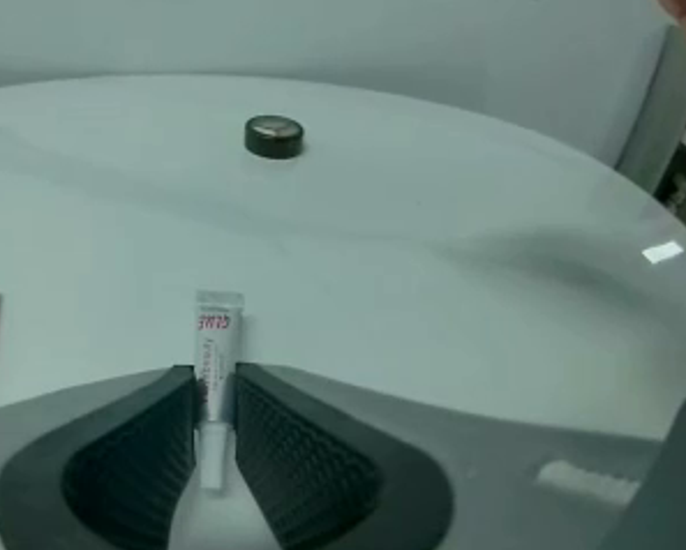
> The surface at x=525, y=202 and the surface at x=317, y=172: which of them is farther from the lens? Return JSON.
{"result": "surface at x=525, y=202"}
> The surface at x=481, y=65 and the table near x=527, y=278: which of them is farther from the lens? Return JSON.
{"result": "surface at x=481, y=65"}
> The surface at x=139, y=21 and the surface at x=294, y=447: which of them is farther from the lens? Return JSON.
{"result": "surface at x=139, y=21"}
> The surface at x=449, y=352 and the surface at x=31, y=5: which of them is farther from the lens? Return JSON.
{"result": "surface at x=31, y=5"}
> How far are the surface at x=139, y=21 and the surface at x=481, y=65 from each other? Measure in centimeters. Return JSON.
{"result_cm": 55.5}
